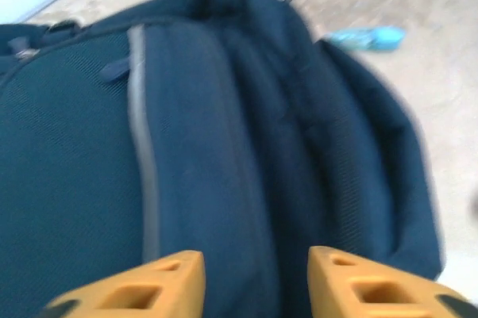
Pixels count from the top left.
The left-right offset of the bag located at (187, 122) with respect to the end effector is 3.3 cm left.
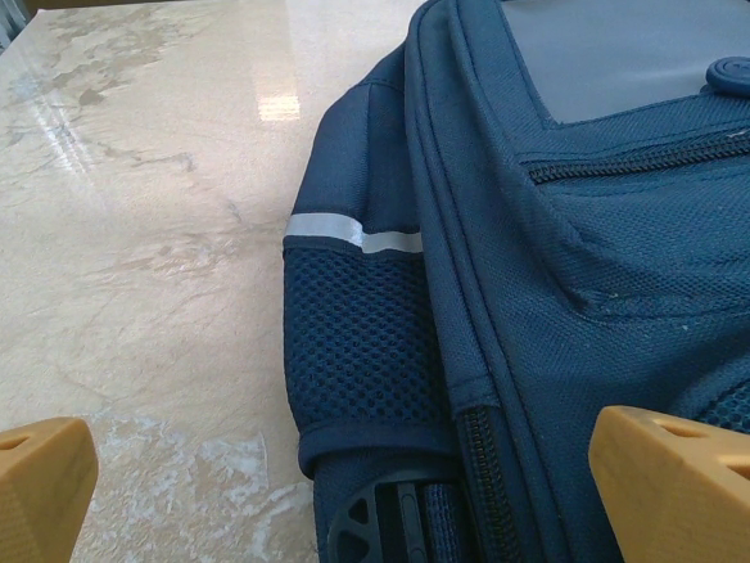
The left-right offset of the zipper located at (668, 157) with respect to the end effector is 8.3 cm right.
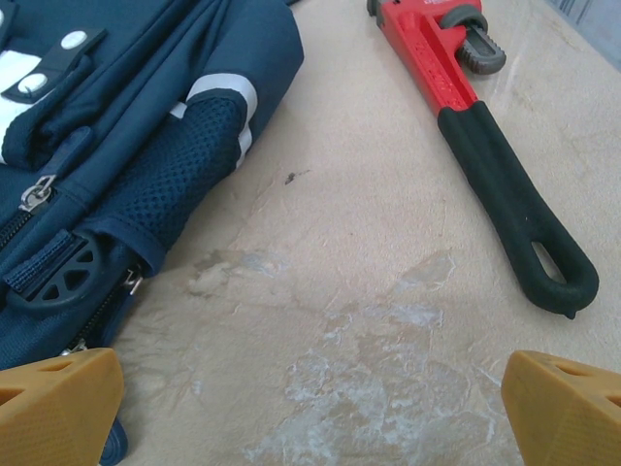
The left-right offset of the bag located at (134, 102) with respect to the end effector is 8.4 cm left.
